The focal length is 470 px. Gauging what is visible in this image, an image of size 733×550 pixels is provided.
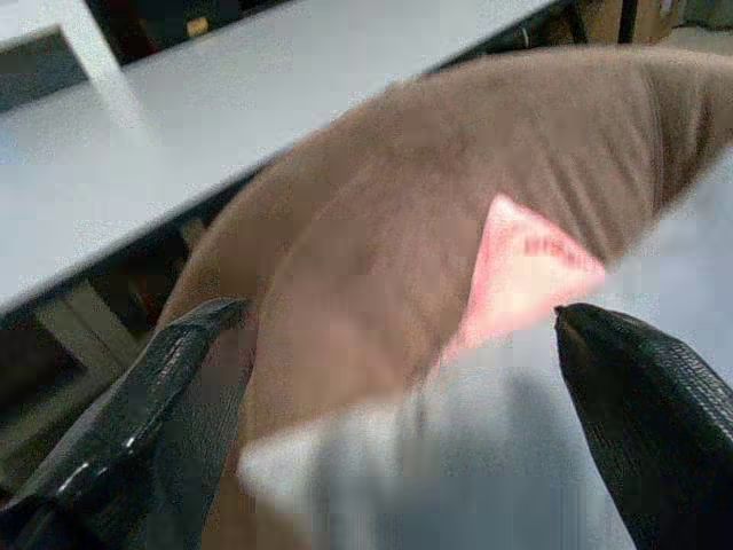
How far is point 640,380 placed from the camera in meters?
0.07

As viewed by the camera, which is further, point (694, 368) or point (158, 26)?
point (158, 26)

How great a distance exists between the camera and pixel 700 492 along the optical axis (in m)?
0.06

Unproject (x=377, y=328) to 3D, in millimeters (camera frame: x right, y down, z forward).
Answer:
(6, 42, 371)

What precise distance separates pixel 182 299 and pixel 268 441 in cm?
14.0

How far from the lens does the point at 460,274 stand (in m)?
0.42

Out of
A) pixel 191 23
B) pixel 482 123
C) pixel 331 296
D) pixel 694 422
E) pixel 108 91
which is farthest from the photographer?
pixel 191 23

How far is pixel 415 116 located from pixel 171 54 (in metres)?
0.70

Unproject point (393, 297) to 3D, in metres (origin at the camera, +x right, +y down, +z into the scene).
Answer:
(0.019, 0.018, 0.387)

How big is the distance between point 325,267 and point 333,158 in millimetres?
121

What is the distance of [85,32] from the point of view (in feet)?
2.91

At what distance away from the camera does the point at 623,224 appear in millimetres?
507

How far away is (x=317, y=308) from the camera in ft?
1.16

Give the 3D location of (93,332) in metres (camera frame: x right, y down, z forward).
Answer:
(-0.634, 0.130, 1.069)

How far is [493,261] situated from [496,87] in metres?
0.20

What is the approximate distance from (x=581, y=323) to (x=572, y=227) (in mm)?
428

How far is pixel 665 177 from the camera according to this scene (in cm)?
51.0

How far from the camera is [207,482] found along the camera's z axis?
0.258ft

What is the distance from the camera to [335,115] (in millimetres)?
543

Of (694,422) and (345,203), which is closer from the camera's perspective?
(694,422)

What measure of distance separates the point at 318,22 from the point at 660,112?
643 millimetres

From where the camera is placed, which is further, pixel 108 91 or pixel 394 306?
pixel 108 91

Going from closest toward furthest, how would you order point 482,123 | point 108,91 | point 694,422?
point 694,422, point 482,123, point 108,91
